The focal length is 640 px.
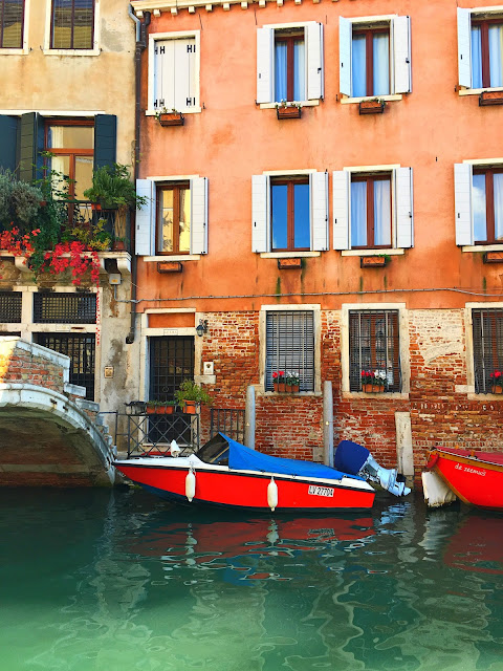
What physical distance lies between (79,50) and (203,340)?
5.50 metres

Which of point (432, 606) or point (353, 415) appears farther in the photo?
point (353, 415)

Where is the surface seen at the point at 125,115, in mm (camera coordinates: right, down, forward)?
(-2177, -3785, 11023)

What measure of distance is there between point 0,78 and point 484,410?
32.3ft

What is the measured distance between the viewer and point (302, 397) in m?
10.2

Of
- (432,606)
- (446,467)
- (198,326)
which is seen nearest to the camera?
(432,606)

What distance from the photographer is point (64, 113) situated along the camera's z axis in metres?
11.0

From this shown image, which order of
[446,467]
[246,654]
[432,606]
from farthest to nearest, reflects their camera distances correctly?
1. [446,467]
2. [432,606]
3. [246,654]

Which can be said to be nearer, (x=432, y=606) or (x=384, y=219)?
(x=432, y=606)

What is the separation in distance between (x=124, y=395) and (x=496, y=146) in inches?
284

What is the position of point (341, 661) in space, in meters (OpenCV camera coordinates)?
(0.60, 2.19, 4.31)

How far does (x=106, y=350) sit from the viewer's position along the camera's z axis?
1064 centimetres

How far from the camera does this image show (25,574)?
614 cm

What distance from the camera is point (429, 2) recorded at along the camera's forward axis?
10531 millimetres

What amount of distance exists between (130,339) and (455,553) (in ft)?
20.0

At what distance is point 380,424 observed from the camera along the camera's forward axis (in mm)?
9969

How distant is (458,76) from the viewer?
10266 millimetres

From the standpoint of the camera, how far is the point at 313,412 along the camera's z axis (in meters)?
10.1

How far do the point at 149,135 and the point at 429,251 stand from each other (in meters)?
5.11

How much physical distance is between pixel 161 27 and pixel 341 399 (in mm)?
7098

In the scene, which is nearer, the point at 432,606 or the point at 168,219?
the point at 432,606

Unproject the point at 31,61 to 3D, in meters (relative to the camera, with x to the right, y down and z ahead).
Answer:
(-3.83, -4.78, 11.16)

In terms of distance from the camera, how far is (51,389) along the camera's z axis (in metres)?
8.36
